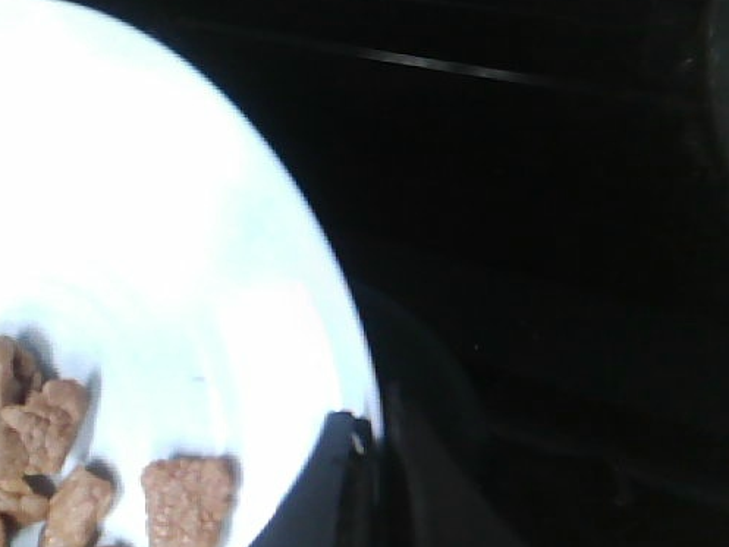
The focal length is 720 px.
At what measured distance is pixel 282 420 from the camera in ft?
0.432

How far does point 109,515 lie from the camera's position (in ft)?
0.482

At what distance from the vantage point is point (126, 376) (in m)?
0.150

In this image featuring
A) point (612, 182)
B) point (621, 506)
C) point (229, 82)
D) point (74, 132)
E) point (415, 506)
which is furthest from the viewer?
point (229, 82)

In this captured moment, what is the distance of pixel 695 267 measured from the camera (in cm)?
19.5

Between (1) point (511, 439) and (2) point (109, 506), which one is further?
(1) point (511, 439)

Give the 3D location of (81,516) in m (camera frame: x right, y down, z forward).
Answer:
(-0.056, 0.048, 0.144)

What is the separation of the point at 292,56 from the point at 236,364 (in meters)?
0.138

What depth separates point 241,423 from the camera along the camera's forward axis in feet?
0.456

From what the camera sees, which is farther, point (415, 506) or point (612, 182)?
point (612, 182)

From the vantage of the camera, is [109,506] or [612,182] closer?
[109,506]

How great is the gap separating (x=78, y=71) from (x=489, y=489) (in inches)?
5.48

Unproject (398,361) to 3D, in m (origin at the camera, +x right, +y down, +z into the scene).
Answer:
(0.010, 0.025, 0.206)

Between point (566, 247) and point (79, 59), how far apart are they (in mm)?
135

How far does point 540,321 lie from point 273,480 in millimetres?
98

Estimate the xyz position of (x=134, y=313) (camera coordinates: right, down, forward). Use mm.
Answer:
(-48, 8, 151)

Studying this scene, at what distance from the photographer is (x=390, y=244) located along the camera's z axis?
8.51 inches

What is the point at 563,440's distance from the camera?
0.624 ft

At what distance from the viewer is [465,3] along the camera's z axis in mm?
233

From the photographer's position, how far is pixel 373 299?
21.3cm

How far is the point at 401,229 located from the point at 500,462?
7.2 cm

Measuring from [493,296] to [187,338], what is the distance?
9.4 cm

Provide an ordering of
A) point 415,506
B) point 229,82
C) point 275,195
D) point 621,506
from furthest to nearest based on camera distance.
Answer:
point 229,82
point 621,506
point 275,195
point 415,506
